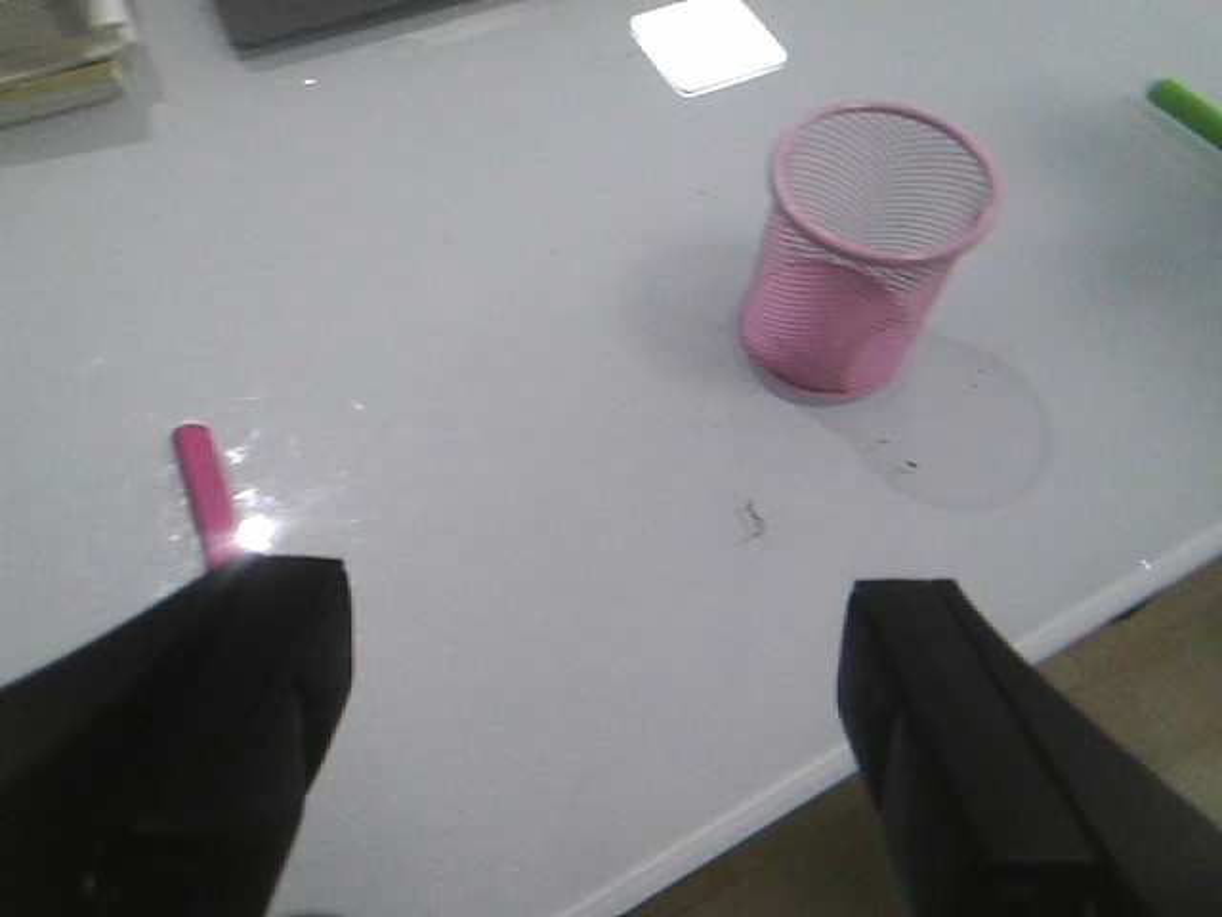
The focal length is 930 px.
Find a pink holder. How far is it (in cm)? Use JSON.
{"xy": [884, 191], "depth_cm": 40.5}
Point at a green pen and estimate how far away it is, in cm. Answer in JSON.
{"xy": [1173, 96], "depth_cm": 53.7}
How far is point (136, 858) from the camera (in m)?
0.070
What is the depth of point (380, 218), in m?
0.478
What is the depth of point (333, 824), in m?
0.326
